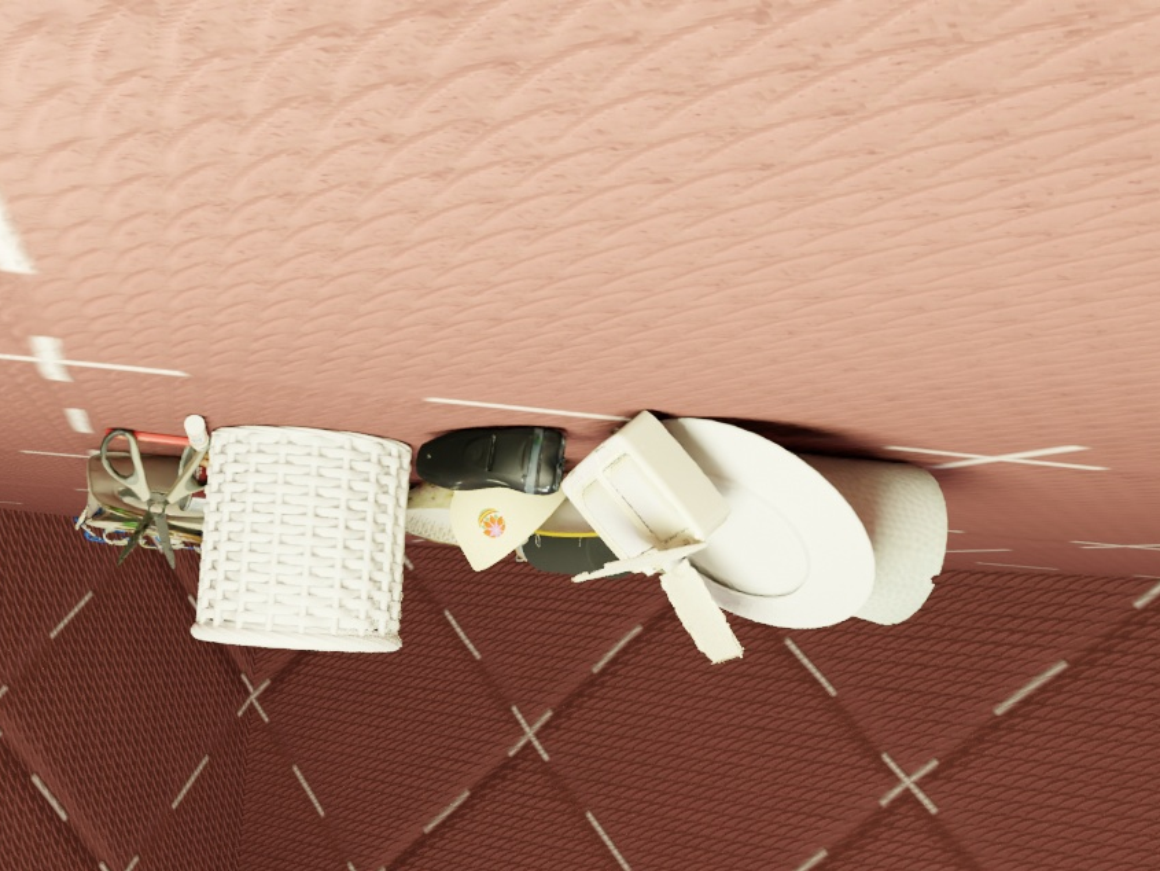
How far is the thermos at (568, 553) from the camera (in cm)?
128.8
